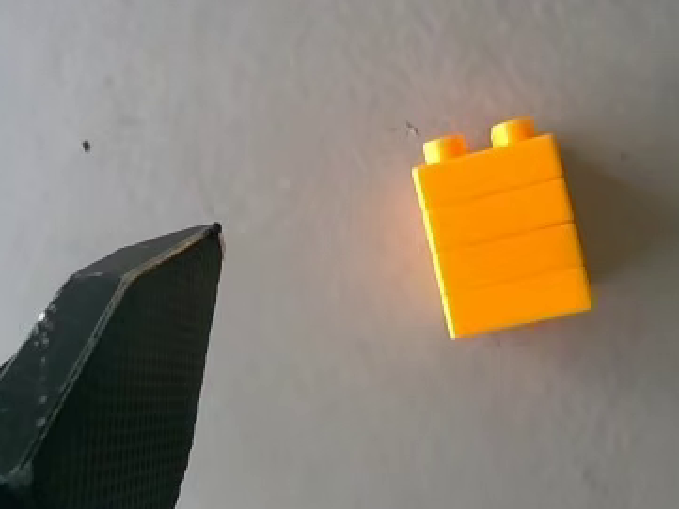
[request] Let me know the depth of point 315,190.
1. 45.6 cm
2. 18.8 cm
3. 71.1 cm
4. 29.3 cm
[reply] 2.
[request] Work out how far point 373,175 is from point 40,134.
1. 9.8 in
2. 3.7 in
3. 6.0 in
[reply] 2.
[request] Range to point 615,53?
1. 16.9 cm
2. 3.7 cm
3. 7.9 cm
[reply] 1.
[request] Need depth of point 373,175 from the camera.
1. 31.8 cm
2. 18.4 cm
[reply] 2.
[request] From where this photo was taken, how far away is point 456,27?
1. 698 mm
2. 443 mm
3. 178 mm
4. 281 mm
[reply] 3.
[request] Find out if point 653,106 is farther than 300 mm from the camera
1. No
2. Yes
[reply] 1.
